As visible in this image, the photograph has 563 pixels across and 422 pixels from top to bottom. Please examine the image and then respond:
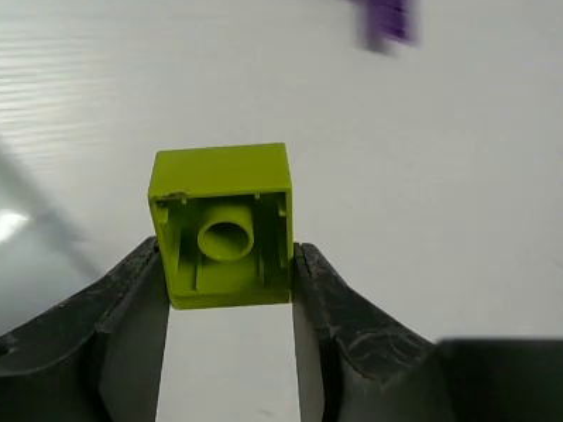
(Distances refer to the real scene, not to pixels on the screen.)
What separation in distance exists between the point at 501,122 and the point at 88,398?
0.502 metres

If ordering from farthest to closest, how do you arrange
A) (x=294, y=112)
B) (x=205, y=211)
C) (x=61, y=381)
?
(x=294, y=112), (x=205, y=211), (x=61, y=381)

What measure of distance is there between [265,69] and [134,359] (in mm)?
277

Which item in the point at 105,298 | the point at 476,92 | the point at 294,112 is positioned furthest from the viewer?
the point at 476,92

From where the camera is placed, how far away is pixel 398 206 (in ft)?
1.379

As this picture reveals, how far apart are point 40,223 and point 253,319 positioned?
0.139 m

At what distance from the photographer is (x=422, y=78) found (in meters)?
0.445

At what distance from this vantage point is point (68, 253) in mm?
268

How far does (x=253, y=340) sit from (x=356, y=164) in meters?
0.144

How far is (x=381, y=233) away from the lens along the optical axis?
408 mm

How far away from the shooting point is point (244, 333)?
0.333 m

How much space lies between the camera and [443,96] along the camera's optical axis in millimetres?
460

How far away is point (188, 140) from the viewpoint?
31.4cm

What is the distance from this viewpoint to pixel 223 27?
332 mm

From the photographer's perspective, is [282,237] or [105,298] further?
[282,237]

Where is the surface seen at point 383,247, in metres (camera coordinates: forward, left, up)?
(0.409, -0.073, -0.026)

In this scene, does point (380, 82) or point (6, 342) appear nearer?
point (6, 342)

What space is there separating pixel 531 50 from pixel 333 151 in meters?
0.291

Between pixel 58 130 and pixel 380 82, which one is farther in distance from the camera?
pixel 380 82

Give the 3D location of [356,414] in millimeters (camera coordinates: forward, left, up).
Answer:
(56, -7, -20)

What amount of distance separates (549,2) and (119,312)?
61.7cm

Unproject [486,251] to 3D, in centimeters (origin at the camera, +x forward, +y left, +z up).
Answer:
(48.5, -17.5, -3.5)

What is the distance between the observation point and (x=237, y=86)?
336 mm
